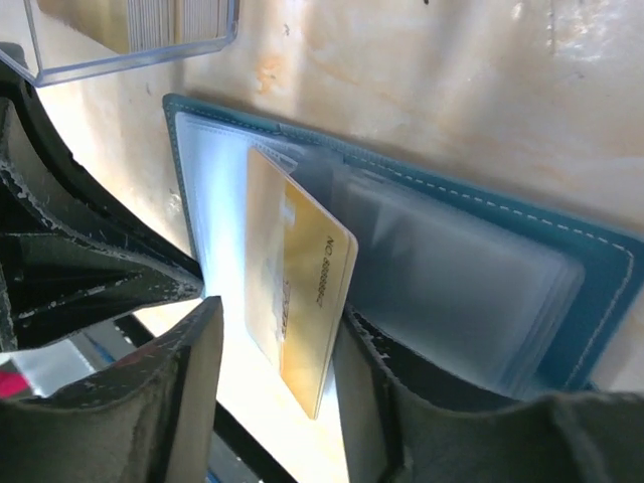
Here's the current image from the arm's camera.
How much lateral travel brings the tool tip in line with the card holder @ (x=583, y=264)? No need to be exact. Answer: 0.07 meters right
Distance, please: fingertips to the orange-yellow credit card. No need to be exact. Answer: 0.03 meters
